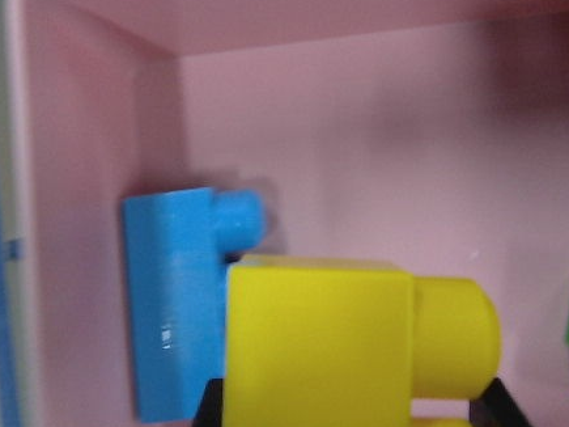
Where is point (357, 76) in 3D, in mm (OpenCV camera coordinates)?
(36, -67, 291)

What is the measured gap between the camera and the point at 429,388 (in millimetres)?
139

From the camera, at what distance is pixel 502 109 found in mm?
288

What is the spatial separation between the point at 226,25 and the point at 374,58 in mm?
76

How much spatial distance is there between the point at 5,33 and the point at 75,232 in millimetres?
133

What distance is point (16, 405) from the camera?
30.3cm

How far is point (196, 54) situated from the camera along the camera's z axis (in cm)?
29.1

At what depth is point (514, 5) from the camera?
0.896ft

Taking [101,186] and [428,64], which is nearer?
[101,186]

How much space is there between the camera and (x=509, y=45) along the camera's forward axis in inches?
11.31

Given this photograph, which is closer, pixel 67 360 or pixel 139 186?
pixel 67 360

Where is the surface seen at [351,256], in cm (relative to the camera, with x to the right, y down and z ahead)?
(3.2, 2.0, 29.3)

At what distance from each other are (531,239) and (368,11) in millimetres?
134

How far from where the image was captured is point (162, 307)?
26.7cm

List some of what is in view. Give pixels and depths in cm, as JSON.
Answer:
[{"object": "yellow block", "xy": [322, 377], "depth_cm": 13.1}, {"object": "blue block", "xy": [172, 311], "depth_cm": 26.7}]

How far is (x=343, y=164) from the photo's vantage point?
0.292m

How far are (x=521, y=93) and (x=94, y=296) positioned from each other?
21.4cm

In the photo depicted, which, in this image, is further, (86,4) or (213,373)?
(213,373)
